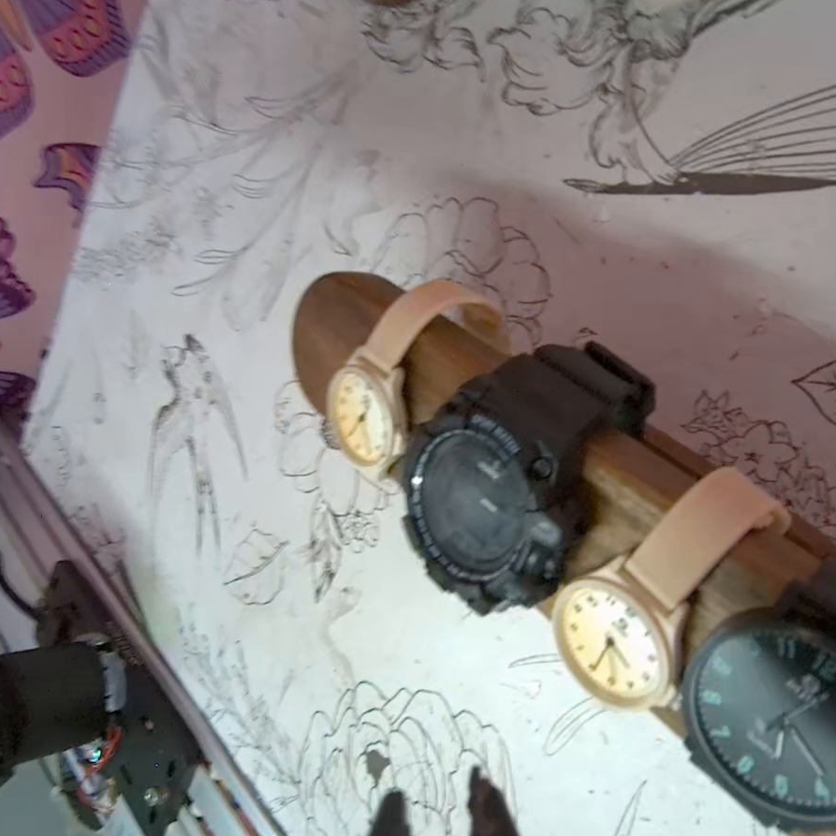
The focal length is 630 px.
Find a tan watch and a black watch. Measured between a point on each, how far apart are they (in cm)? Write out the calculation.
Tan watch: pixel (617, 608), depth ≈ 14.9 cm
Black watch: pixel (492, 464), depth ≈ 15.9 cm
Difference across the image ≈ 4.3 cm
Depth difference = 15.9 − 14.9 = 1.0 cm
Straight-line distance = √(difference across the image² + depth difference²) = √(4.3² + 1.0²) = 4.4 cm
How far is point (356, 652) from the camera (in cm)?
31.5
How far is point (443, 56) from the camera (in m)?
0.302
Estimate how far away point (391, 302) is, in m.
0.200
